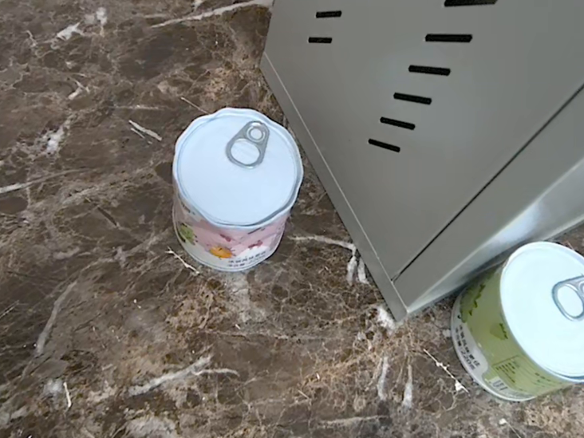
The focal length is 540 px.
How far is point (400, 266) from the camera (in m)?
0.323
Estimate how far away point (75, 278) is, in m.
0.320
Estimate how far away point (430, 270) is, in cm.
29.7
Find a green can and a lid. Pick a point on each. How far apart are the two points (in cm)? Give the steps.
Green can: pixel (540, 313), depth: about 30.0 cm
Lid: pixel (237, 171), depth: about 30.5 cm
Gap in the image plane: about 18.6 cm
Depth gap = 30.5 - 30.0 = 0.5 cm
Straight-line distance = sqrt(gap in the image plane^2 + depth gap^2) = sqrt(18.6^2 + 0.5^2) = 18.6 cm
